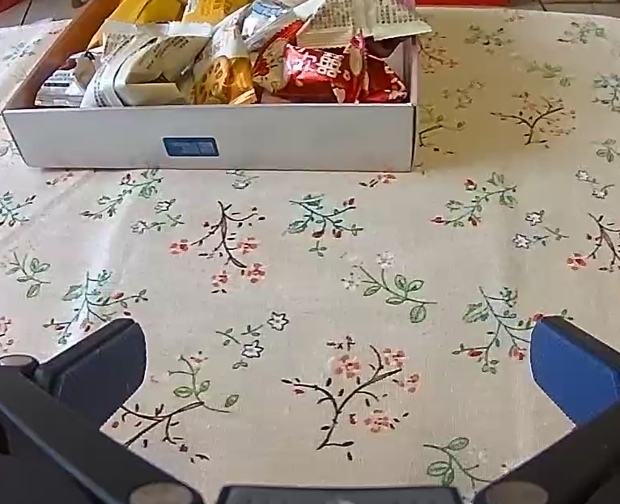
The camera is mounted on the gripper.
If I'm looking through this camera, how far away is pixel column 2, row 10? -> ~127.8 cm
I'd like the distance from the camera to pixel column 72, row 298. -> ~29.8 cm
distance camera pixel column 383, row 99 -> ~32.5 cm
How much distance separates the camera from pixel column 499, row 336? -> ~25.9 cm
What's the depth to pixel column 581, row 83? -> ~37.3 cm
